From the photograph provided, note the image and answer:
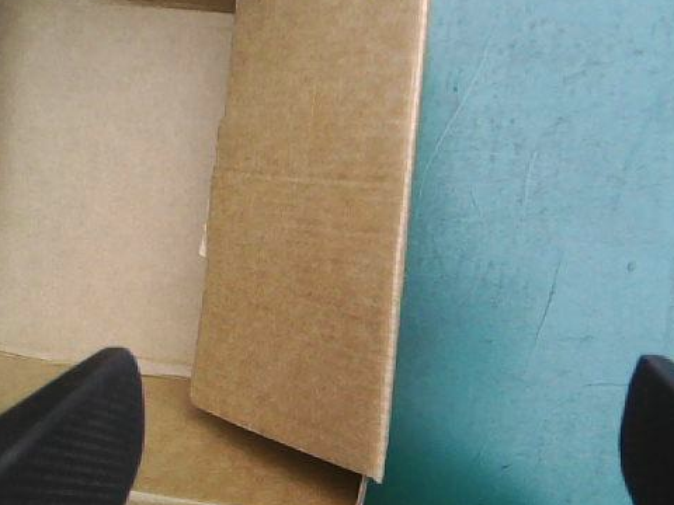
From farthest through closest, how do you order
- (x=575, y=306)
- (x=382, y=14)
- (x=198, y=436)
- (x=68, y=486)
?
(x=575, y=306) → (x=198, y=436) → (x=382, y=14) → (x=68, y=486)

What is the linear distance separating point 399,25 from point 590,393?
7.56 inches

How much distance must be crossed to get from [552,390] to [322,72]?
0.179 m

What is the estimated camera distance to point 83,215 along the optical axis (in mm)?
341

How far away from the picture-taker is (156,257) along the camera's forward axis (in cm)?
33.6

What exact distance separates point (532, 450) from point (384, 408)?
0.140 metres

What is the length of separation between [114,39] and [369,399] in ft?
0.756

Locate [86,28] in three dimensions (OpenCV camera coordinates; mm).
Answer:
(-121, -108, 340)

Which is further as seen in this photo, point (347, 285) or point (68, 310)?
point (68, 310)

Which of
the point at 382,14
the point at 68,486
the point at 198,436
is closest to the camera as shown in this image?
the point at 68,486

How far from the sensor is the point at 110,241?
339 millimetres

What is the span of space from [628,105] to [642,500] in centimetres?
24.4

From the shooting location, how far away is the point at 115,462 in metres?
0.114

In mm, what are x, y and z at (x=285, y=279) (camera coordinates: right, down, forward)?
(-17, 9, 234)

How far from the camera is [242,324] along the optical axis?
249 millimetres

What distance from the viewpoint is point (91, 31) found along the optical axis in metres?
0.340

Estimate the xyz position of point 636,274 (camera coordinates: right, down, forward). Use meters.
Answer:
(0.136, 0.010, 0.310)

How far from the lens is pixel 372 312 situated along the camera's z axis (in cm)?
20.6

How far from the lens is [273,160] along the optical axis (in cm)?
24.4

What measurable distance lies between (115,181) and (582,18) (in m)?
0.236

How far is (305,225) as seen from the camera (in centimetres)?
22.9

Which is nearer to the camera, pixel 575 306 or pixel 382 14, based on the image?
pixel 382 14
